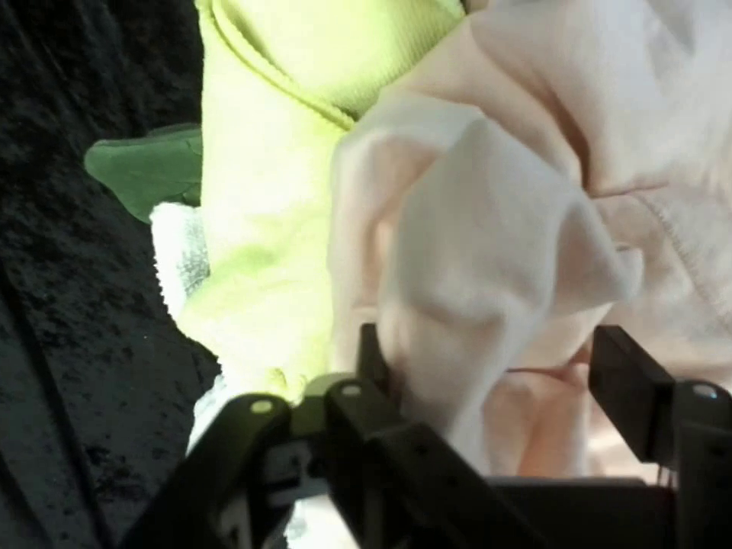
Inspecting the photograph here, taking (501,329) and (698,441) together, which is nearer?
(698,441)

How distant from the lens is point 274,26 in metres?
0.183

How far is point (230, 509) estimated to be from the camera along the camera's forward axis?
9.7 cm

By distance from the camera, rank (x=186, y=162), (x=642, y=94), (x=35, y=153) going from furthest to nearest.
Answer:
(x=35, y=153), (x=186, y=162), (x=642, y=94)

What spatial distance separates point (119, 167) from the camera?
0.799ft

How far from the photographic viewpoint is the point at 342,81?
7.35 inches

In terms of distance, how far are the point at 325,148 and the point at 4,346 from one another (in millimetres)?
288

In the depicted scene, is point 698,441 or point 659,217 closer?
point 698,441

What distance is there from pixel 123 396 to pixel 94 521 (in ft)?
0.386

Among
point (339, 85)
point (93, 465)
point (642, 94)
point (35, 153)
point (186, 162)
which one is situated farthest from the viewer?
point (93, 465)

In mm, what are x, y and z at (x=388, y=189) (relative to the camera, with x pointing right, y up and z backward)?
(6, 24, -156)

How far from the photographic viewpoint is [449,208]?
14.0 centimetres

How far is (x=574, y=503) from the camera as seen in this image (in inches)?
3.50

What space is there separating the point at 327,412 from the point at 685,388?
8.3cm

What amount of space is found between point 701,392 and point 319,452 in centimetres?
8.9

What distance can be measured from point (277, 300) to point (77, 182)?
6.79 inches

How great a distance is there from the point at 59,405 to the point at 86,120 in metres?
0.192

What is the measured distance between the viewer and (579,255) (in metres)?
0.147

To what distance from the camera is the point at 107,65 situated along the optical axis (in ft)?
0.912

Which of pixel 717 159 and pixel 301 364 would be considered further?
pixel 301 364

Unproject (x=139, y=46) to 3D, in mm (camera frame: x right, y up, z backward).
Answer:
(-107, 109, -272)

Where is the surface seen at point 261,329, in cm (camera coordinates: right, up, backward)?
(-3.8, -2.0, -20.4)

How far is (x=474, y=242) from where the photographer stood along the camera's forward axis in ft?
0.449
